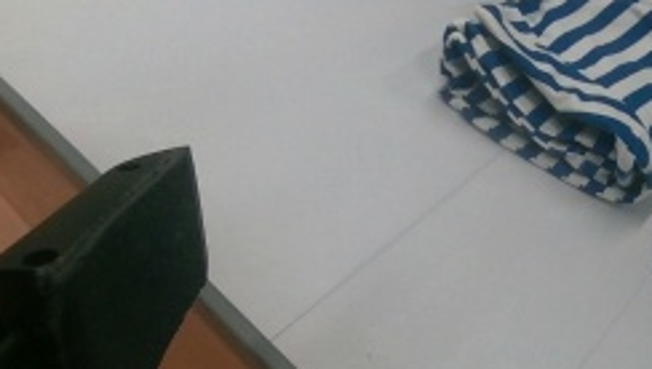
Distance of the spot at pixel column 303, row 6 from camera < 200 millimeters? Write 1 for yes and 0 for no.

0

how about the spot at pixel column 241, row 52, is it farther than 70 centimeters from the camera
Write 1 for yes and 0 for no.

0

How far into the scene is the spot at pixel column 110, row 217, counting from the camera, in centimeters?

7.9

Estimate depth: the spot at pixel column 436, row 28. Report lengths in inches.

14.3

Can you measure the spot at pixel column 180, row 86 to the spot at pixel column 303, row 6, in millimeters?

103

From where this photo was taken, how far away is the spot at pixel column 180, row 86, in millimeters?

317

